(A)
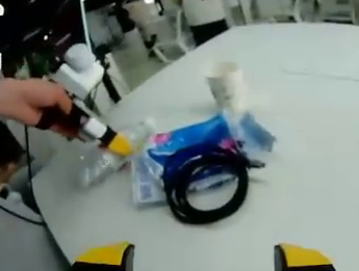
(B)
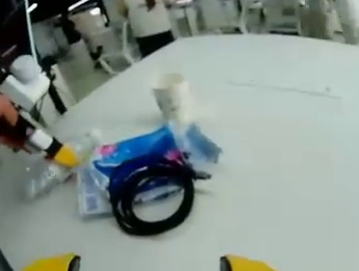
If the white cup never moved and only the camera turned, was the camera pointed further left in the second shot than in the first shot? No
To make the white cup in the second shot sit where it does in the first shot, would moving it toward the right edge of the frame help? Yes
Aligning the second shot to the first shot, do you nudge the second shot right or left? Right
